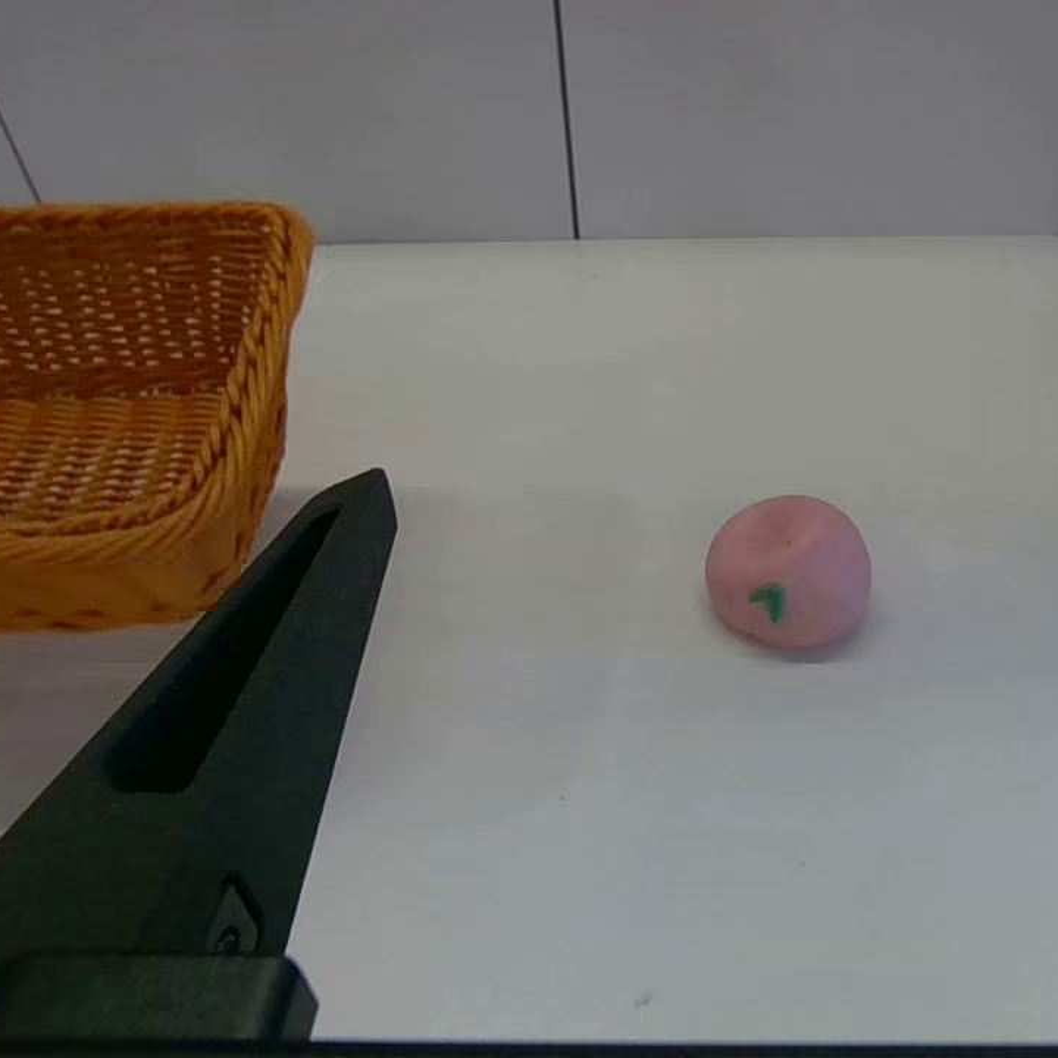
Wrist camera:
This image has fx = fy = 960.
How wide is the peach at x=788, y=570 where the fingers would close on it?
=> Roughly 6.3 cm.
